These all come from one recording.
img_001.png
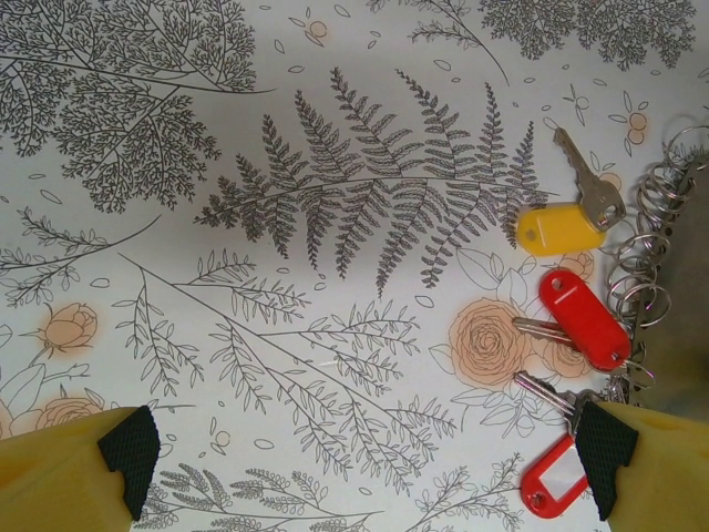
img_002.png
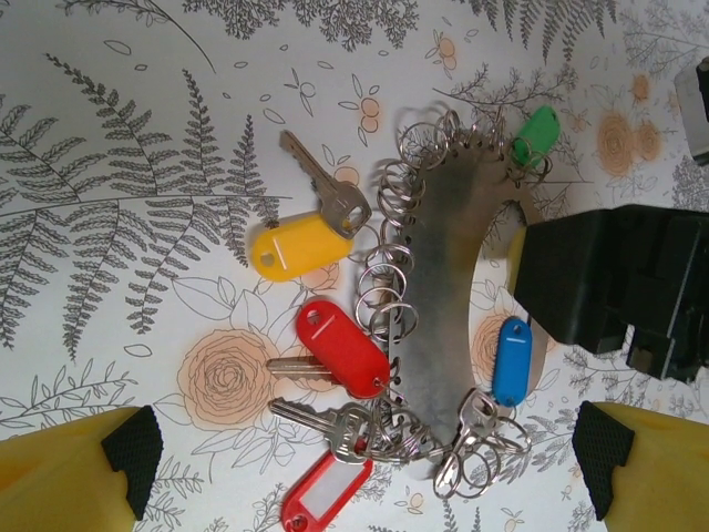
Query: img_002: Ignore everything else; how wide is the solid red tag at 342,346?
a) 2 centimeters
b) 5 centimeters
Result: a
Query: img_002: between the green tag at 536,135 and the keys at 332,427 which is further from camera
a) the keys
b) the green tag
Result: b
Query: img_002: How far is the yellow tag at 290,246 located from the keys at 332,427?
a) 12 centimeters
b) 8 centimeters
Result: b
